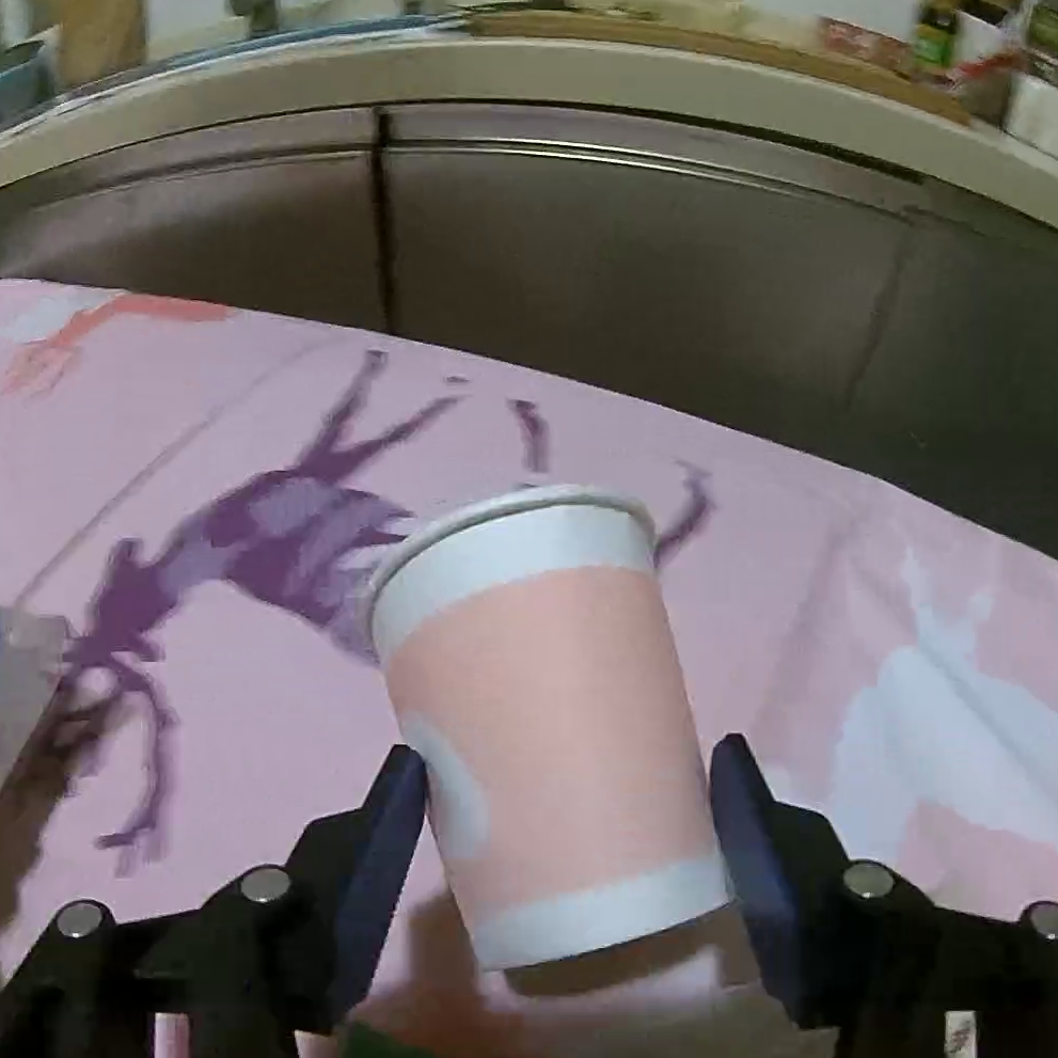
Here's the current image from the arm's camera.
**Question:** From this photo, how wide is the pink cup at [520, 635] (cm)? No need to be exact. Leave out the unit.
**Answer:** 5

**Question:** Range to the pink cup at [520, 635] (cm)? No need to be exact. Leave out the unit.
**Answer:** 11

